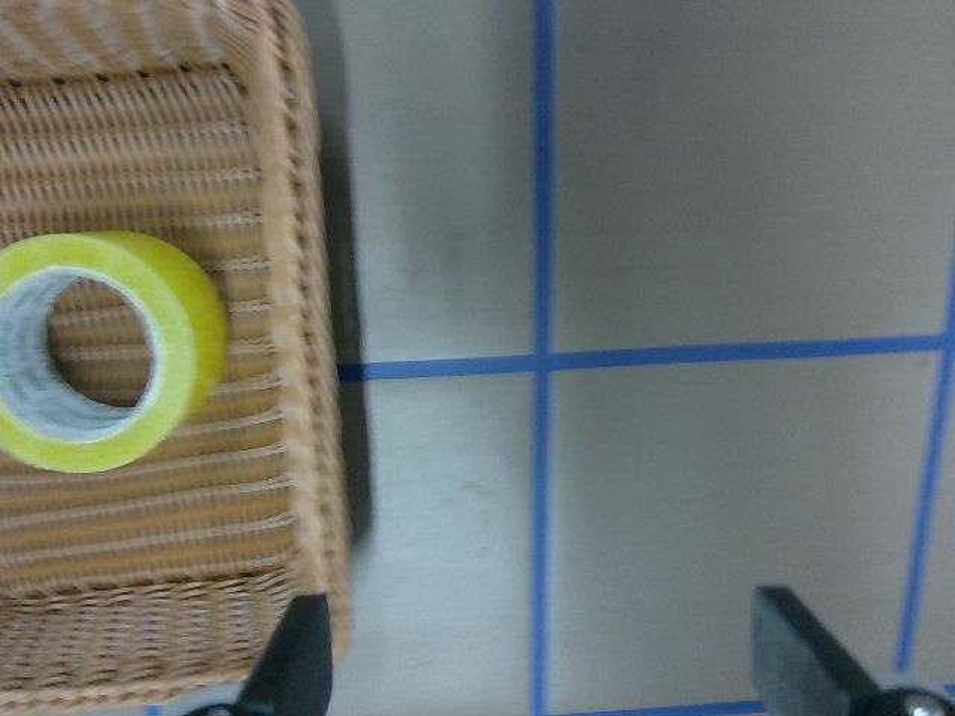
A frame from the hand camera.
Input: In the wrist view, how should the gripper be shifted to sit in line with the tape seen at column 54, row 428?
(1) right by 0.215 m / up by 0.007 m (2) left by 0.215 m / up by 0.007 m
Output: 2
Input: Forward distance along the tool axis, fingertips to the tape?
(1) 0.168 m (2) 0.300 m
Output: 1
